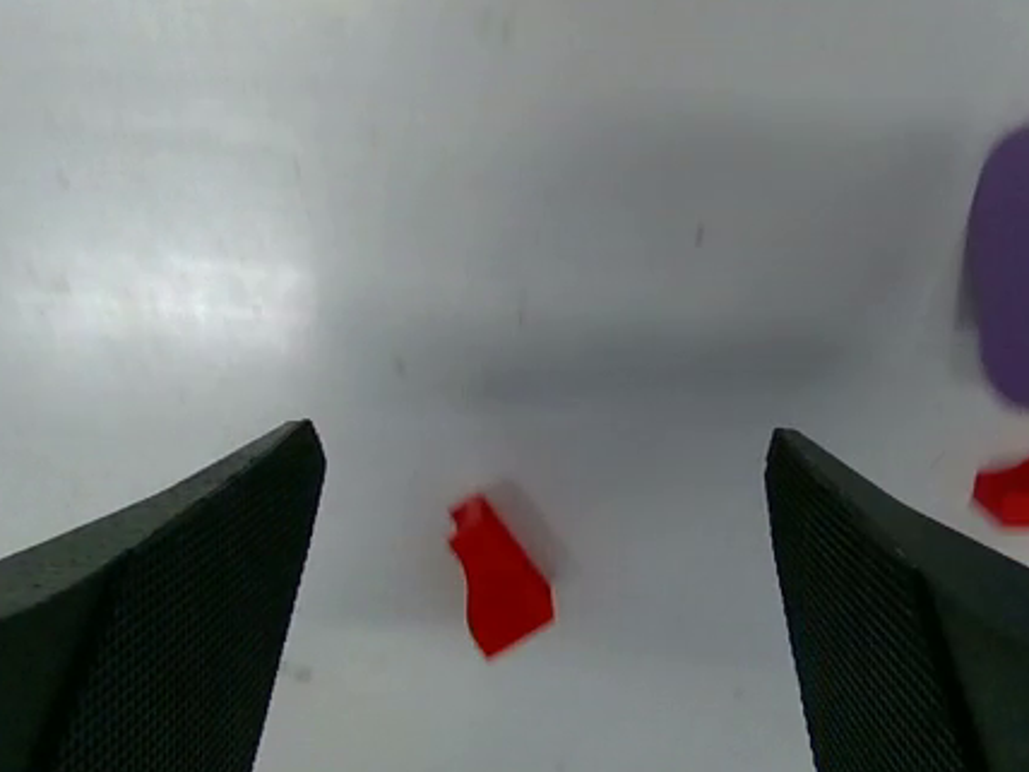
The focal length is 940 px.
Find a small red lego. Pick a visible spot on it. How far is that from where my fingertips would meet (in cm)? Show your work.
Where the fingertips would meet: at (538, 443), depth: about 14.9 cm
Small red lego: at (508, 588), depth: about 21.6 cm
Ahead = object depth - fingertip depth = 21.6 - 14.9 = 6.7 cm
Right of the fingertips: about -0.9 cm
Down from the fingertips: about 4.1 cm
Straight-line distance = sqrt(ahead^2 + right^2 + down^2) = sqrt(6.7^2 + (-0.9)^2 + 4.1^2) = 7.9 cm
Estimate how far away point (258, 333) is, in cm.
20.7
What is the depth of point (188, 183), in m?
0.197
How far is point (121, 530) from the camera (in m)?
0.100
